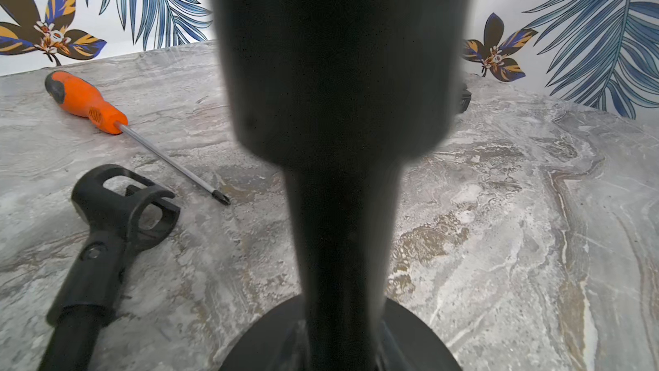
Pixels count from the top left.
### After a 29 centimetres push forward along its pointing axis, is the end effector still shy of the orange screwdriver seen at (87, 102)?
no

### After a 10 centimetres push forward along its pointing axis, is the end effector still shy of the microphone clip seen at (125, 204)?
no

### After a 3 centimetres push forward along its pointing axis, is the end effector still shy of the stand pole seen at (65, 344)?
no

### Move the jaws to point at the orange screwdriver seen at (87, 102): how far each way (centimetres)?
23.4 centimetres to the left, 3.2 centimetres up

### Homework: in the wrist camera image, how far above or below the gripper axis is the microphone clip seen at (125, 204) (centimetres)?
0.8 centimetres up

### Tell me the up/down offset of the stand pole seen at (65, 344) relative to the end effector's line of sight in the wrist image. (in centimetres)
2.1 centimetres down

